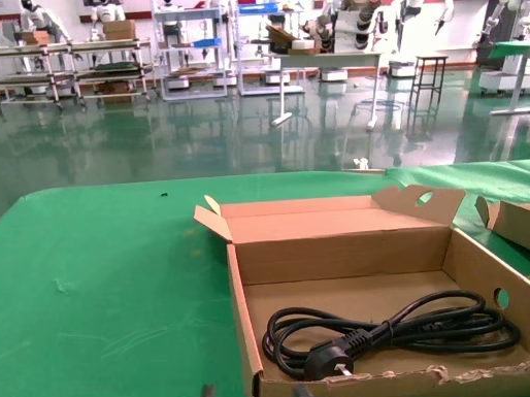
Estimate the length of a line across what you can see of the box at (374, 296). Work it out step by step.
True size ≈ 25.0 cm
Opposite edges: (235, 312), (526, 279)
Apparent size = √((526 - 235)² + (312 - 279)²) = 293 px
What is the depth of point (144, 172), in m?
2.886
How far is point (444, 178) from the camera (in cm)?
70.7
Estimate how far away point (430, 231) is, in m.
0.437
